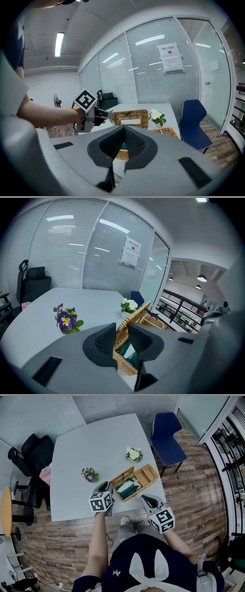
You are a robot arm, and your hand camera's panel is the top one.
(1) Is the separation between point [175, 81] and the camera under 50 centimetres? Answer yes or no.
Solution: no
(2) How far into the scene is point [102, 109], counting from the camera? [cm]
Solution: 138
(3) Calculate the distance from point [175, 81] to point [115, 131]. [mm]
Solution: 1042
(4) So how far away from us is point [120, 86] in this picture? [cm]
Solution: 126
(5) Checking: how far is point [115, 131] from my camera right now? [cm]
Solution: 8
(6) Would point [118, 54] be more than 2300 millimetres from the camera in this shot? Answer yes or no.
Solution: no
